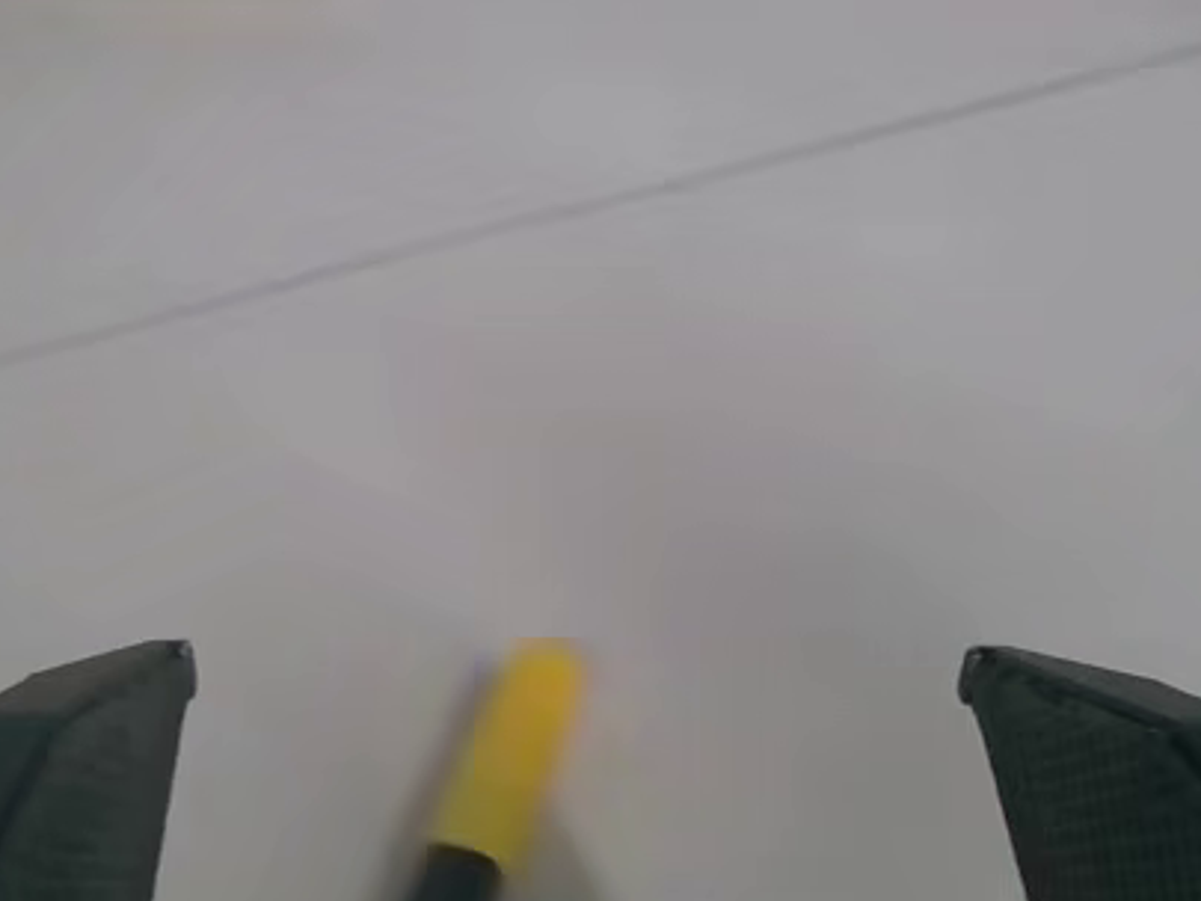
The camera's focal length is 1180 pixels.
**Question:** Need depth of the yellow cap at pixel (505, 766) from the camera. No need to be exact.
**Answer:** 6 inches

